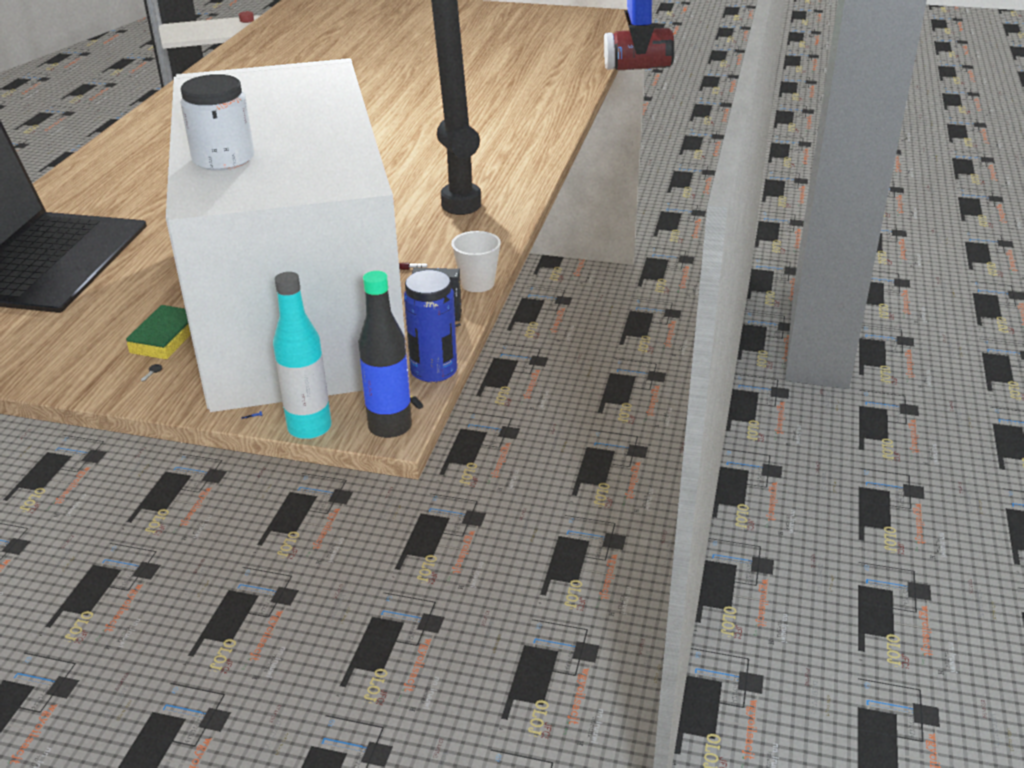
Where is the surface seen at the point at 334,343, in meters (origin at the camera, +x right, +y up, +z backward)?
(-0.242, 0.055, -1.523)

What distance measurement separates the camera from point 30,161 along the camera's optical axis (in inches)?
160.19

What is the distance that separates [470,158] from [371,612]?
0.934 metres

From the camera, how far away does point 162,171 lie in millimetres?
2179

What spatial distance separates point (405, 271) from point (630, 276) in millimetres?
1583

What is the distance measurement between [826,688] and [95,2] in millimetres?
4585

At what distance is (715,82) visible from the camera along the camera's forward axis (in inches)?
181.10

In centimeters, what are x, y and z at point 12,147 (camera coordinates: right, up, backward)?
(-87.3, 41.3, -194.9)

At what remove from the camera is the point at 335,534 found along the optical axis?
2.449 metres

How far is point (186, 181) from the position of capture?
1.458 m

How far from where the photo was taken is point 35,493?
8.449ft

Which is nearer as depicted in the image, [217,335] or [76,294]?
[217,335]

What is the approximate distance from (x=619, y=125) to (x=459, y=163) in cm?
129.2

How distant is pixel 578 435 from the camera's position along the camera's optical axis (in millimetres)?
2719

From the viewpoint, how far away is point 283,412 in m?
1.539

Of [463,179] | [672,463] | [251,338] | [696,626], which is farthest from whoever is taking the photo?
[672,463]

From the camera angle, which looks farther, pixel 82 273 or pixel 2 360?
pixel 82 273
